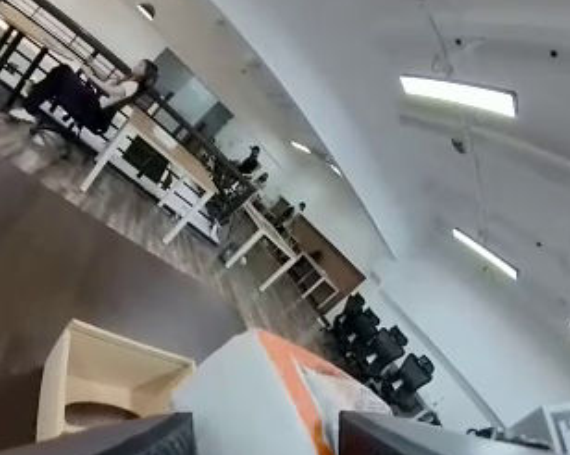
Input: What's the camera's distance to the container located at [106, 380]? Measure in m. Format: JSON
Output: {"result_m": 0.26}
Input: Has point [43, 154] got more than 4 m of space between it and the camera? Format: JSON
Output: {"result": false}
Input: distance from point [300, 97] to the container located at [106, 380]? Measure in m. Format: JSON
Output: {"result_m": 3.68}
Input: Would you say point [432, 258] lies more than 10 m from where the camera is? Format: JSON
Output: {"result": false}
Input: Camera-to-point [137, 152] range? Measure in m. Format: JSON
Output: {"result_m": 3.64}
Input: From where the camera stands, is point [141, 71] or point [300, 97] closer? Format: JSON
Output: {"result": "point [141, 71]"}
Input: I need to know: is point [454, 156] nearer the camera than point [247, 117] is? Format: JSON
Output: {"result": true}
